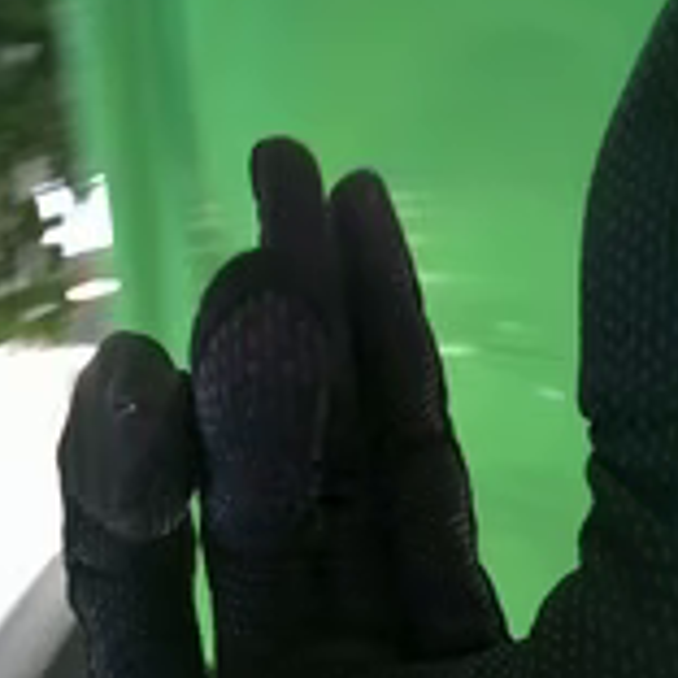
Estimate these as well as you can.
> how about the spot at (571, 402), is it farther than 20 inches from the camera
Yes
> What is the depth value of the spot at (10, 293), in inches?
101.7 inches
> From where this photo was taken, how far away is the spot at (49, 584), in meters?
3.029 meters
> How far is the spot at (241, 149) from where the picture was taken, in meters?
1.188 meters
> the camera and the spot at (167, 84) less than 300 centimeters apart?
Yes
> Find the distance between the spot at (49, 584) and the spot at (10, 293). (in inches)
44.0 inches
